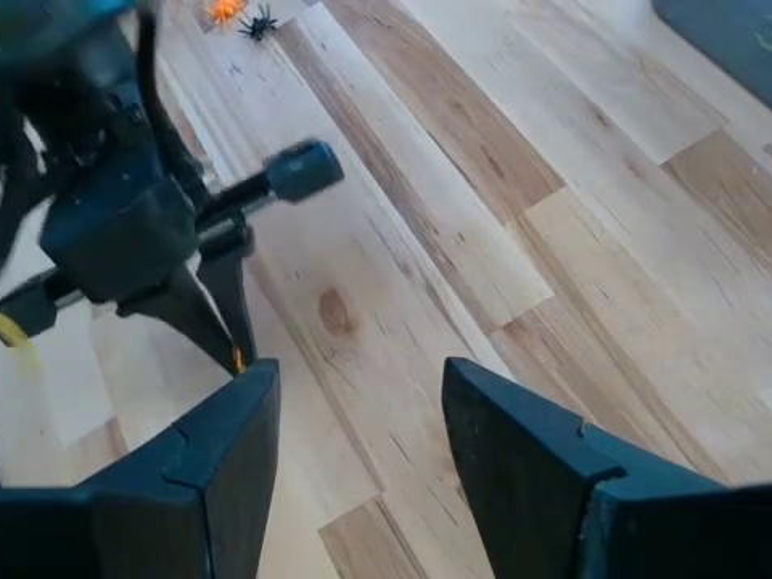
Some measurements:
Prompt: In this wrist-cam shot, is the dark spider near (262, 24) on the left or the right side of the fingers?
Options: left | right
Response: left

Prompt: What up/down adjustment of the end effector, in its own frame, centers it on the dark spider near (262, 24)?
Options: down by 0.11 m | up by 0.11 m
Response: up by 0.11 m

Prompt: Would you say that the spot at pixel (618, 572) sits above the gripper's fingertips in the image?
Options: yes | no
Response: no

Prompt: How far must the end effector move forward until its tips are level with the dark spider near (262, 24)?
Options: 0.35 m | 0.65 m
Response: 0.35 m

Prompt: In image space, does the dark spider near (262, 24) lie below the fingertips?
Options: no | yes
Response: no

